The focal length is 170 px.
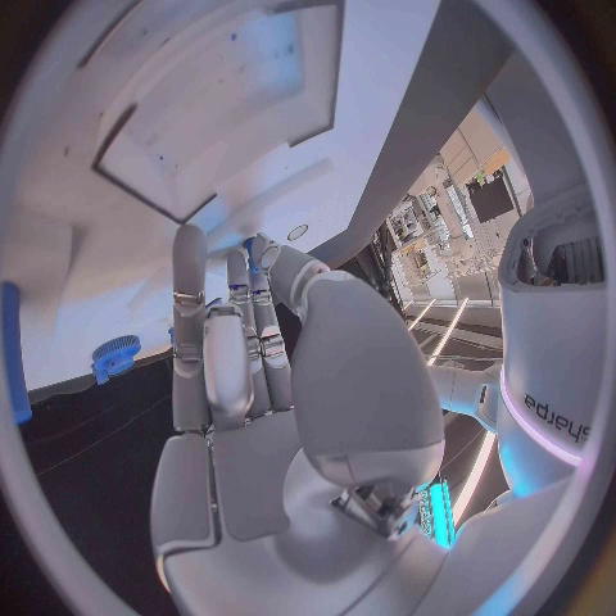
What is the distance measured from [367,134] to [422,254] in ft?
11.904

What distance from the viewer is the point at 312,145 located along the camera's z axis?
78 mm

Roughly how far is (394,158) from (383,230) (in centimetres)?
53.5

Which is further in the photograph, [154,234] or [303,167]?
[303,167]

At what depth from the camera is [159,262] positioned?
0.086m

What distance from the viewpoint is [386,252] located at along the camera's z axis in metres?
0.622

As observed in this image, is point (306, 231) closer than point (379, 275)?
Yes

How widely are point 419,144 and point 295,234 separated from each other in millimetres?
155

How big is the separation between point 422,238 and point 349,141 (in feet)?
11.510

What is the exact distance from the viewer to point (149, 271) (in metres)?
0.086

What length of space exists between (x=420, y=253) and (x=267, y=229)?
3.628 metres

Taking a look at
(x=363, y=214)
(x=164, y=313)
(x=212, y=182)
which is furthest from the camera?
(x=363, y=214)

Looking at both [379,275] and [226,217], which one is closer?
[226,217]

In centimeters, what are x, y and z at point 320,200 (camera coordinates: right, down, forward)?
(1.6, -7.4, 13.9)

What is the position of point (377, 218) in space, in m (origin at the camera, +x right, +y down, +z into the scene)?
(0.161, -0.150, 0.329)

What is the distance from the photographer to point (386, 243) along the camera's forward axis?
610mm

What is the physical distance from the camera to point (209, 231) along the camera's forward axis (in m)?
0.090

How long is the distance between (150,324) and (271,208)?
166mm

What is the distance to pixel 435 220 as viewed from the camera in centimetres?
241.0

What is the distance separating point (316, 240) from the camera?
9.11 inches

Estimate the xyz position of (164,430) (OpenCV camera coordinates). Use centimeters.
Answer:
(-62.6, 45.3, 56.6)

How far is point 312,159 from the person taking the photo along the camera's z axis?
0.088m

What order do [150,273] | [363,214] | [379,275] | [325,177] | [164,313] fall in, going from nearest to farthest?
[150,273]
[325,177]
[164,313]
[363,214]
[379,275]
